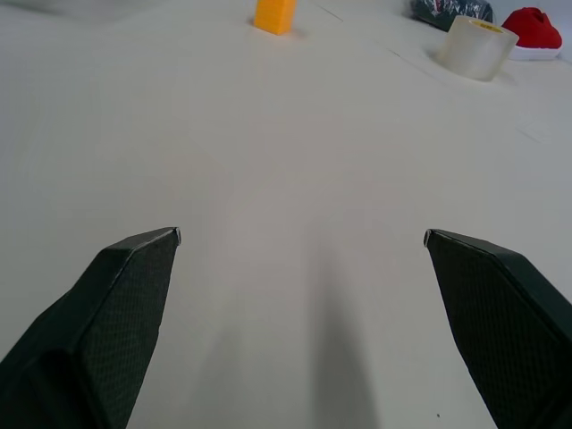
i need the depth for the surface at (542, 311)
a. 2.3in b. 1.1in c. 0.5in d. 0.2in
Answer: a.
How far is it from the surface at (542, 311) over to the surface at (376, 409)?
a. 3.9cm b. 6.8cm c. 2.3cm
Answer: b.
